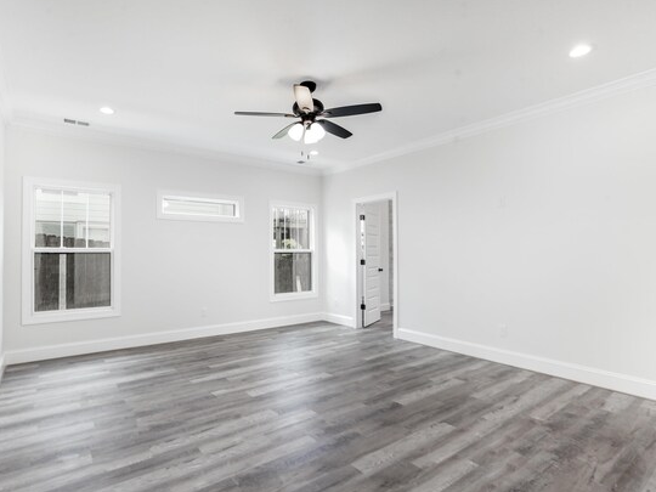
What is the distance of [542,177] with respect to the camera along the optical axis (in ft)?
13.4

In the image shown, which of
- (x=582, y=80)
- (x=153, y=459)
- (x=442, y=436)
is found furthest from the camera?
(x=582, y=80)

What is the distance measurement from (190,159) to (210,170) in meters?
0.34

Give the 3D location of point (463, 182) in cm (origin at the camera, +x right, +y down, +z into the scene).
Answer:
(171, -80, 481)

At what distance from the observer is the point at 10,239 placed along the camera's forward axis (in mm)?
4013

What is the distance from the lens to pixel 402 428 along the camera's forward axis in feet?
8.90

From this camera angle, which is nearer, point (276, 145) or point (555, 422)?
point (555, 422)

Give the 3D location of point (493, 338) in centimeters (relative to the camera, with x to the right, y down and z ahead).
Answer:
(195, 110, 446)

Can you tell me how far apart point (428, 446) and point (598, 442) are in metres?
1.17

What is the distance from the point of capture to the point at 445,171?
197 inches

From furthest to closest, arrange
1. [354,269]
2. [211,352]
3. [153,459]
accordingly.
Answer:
[354,269]
[211,352]
[153,459]

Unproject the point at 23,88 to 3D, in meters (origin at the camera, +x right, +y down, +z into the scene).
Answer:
(-2.89, -1.50, 3.33)

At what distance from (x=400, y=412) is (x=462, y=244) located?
100 inches

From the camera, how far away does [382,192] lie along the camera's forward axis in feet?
19.1

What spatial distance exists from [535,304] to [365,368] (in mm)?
1974

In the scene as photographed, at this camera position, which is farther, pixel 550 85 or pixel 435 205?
pixel 435 205

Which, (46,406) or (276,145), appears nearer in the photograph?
(46,406)

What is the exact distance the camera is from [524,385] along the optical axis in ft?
12.0

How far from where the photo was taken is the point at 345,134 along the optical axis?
12.2ft

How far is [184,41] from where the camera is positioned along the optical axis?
268cm

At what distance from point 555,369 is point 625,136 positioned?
235 cm

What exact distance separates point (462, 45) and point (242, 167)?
391cm

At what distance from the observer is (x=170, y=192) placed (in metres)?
5.19
